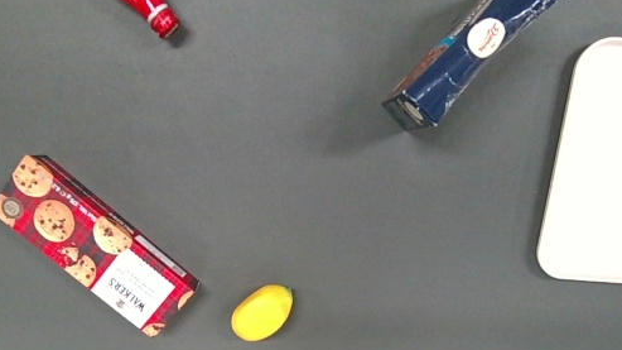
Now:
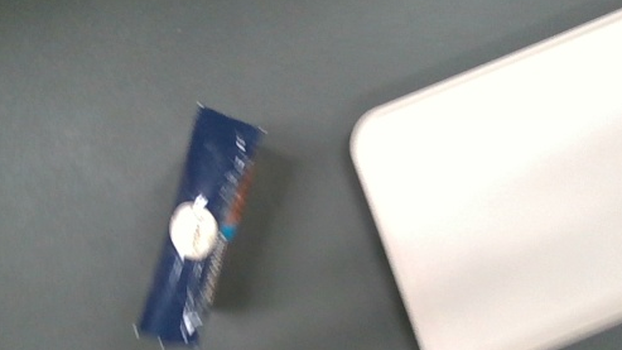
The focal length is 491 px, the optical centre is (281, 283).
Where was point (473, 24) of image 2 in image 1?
out of view
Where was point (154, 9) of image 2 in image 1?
out of view
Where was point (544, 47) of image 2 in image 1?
out of view
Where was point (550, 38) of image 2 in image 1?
out of view
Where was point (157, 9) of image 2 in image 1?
out of view
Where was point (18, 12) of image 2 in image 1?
out of view
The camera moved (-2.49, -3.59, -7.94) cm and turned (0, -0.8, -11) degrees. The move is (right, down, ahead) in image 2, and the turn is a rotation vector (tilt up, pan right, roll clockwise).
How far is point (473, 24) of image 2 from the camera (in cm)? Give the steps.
In image 1: out of view, so can't triangulate
Depth by eye ≈ 36.4 cm
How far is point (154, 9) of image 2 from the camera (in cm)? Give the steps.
In image 1: out of view, so can't triangulate
Depth by eye ≈ 35.7 cm
